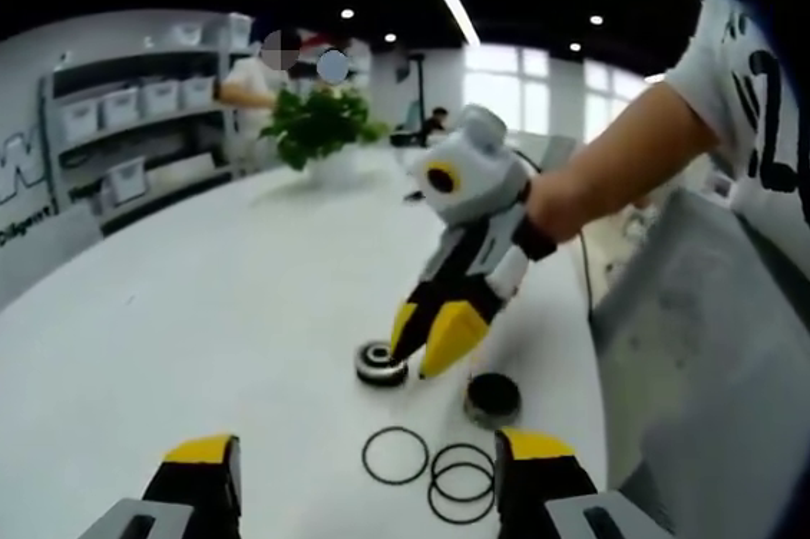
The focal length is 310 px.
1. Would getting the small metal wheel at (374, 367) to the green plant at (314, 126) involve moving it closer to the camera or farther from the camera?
farther
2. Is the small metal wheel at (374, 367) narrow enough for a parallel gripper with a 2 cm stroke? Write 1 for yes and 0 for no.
0
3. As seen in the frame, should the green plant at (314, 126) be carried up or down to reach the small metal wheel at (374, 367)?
down
